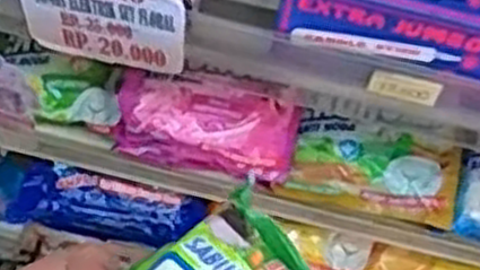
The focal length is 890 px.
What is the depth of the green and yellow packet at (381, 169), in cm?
85.5
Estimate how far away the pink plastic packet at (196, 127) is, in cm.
84.9
